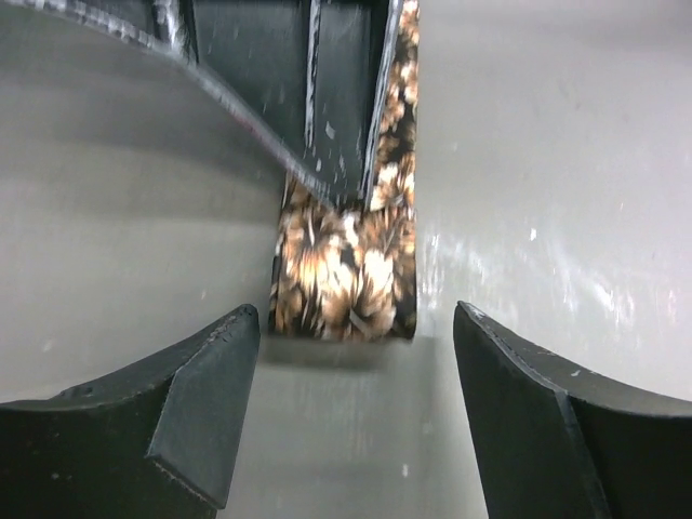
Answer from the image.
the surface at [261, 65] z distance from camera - 0.124 m
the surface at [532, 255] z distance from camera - 0.181 m
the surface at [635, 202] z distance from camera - 0.198 m
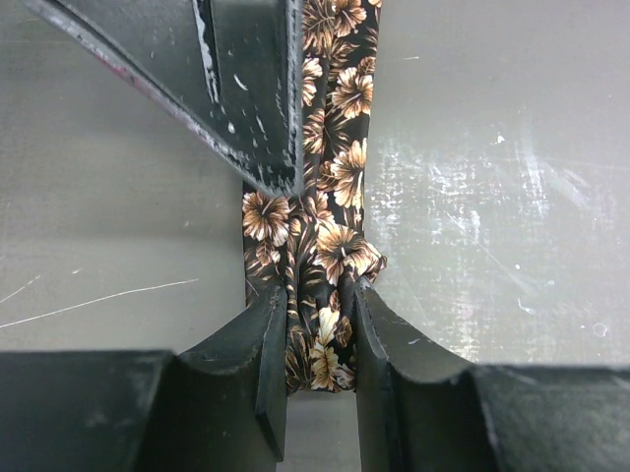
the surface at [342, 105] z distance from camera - 0.161 m
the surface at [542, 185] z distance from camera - 0.157 m
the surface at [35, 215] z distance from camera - 0.174 m
